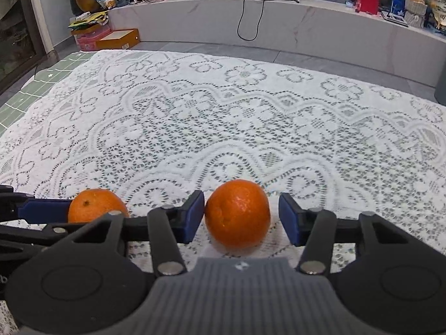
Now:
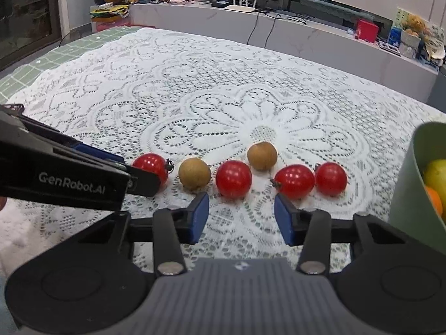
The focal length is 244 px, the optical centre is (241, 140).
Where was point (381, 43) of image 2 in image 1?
[384, 13]
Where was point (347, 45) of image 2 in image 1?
[348, 21]
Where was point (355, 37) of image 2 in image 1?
[356, 10]
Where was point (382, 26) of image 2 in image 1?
out of view
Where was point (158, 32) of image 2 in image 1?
[112, 57]
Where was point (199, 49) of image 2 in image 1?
[153, 80]
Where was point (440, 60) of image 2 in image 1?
out of view
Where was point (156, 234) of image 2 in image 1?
on the gripper
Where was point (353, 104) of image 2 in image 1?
[376, 152]
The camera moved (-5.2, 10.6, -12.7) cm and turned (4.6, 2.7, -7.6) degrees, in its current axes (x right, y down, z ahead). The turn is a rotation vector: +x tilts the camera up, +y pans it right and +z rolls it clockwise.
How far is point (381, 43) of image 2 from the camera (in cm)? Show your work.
Same point in image 1: (384, 13)
Lens distortion: too large to triangulate
Depth by eye ~ 129.9 cm
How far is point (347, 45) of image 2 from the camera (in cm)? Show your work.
Same point in image 1: (348, 21)
Lens distortion: too large to triangulate
Depth by eye ~ 130.9 cm
